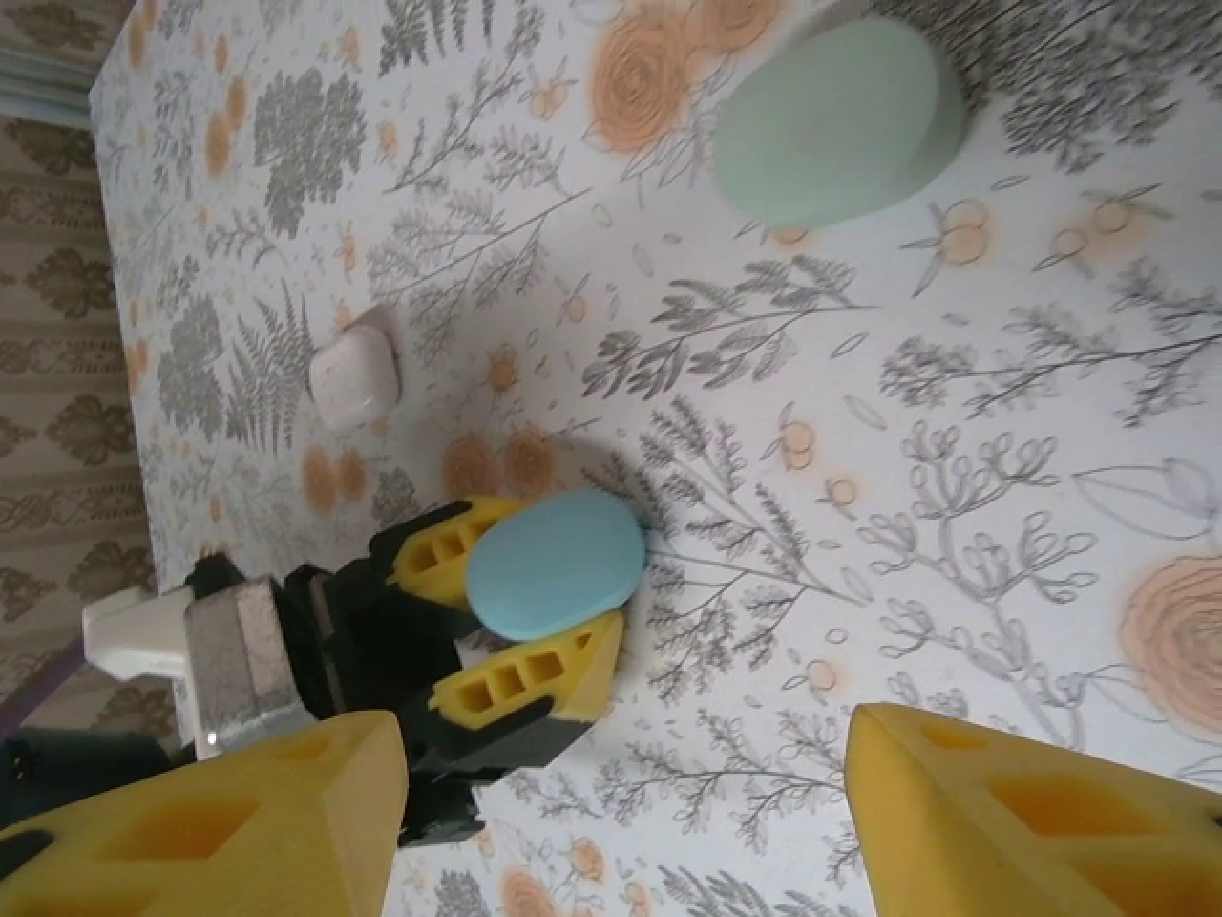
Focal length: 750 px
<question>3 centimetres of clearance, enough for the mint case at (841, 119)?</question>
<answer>no</answer>
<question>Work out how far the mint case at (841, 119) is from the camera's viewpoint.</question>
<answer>Around 6.7 inches.</answer>
